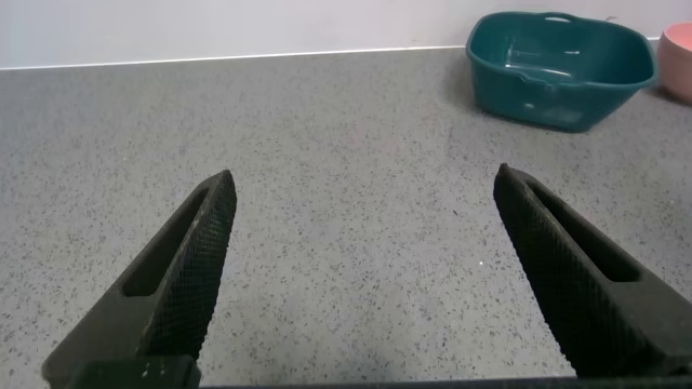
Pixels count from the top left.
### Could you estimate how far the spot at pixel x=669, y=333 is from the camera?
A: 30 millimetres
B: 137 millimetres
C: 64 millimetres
C

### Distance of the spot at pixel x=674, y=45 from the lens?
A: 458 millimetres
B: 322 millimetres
A

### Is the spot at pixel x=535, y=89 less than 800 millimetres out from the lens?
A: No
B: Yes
B

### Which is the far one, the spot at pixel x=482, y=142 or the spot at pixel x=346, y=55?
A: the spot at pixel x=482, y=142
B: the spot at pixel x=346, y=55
B

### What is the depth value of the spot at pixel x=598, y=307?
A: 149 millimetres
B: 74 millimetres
B

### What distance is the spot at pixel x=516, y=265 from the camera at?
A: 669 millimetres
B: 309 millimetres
B

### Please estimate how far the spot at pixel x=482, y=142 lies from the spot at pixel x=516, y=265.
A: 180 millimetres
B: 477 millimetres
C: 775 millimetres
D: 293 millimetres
A

